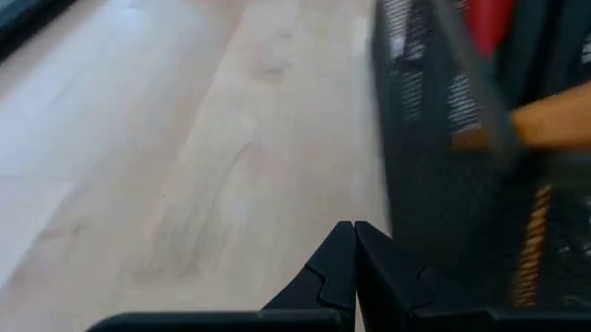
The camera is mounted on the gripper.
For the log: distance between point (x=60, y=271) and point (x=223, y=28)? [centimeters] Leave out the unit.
21.1
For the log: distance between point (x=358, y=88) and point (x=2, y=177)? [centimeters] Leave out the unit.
20.4
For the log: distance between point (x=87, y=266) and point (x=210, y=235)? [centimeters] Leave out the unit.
5.2
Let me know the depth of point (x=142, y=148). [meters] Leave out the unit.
0.199
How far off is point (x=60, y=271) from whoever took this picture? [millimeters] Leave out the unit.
151
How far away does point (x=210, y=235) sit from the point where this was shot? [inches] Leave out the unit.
6.2
